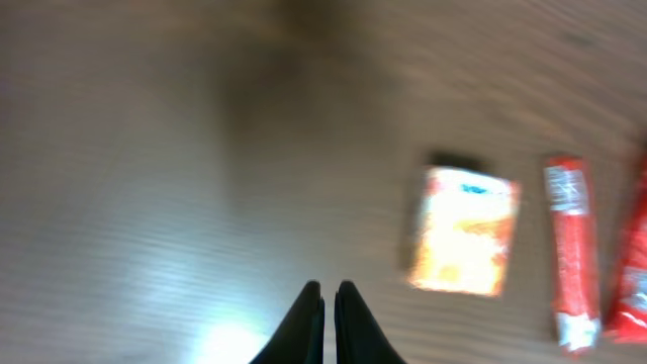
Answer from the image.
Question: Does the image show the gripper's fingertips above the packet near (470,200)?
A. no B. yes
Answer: A.

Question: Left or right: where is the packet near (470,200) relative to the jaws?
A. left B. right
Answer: B.

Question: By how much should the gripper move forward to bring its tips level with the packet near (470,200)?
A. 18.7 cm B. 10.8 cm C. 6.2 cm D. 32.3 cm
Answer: B.

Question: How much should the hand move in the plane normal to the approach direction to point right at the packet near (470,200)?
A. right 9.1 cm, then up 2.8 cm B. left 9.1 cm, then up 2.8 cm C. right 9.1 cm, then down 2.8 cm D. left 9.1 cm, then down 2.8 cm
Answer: C.

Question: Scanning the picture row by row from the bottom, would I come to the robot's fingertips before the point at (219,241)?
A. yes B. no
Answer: A.

